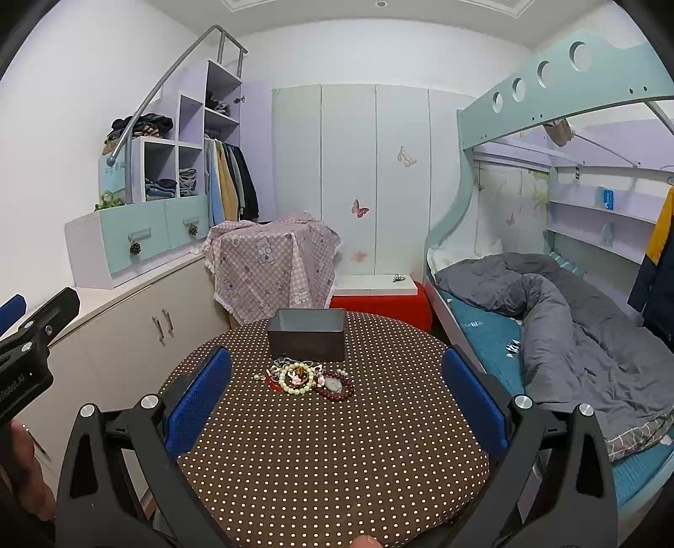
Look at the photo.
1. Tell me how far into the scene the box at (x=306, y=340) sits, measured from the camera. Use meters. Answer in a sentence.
Relative to the camera, the box at (x=306, y=340) sits at a depth of 0.454 meters.
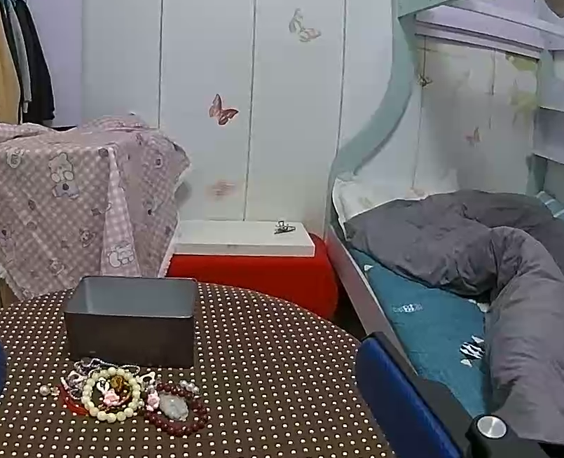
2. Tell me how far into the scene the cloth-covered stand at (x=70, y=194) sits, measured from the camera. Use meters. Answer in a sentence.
Relative to the camera, the cloth-covered stand at (x=70, y=194) sits at a depth of 1.093 meters.
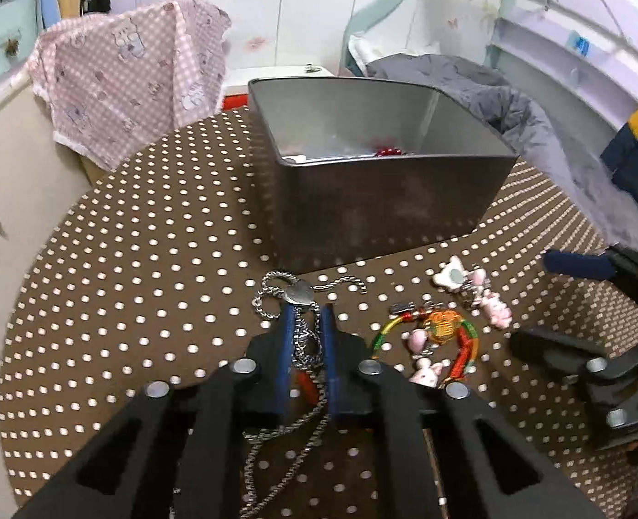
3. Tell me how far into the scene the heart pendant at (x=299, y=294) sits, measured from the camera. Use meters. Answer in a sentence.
Relative to the camera, the heart pendant at (x=299, y=294) sits at a depth of 0.131 meters.
